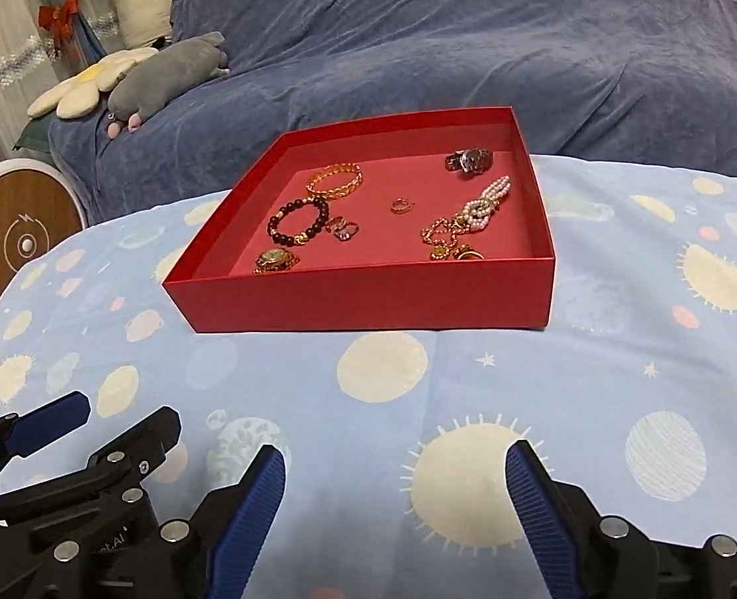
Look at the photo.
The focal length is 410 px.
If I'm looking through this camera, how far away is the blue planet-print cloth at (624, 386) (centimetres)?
Approximately 17.8 cm.
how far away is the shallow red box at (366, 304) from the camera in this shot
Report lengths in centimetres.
Somewhere near 22.8 cm.
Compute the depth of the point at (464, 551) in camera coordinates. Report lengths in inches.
Estimated at 5.6 in.
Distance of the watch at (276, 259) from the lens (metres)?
It's roughly 0.296 m from the lens.
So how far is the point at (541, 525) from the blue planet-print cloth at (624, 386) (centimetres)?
~13.6 cm
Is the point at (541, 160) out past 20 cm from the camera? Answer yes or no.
yes
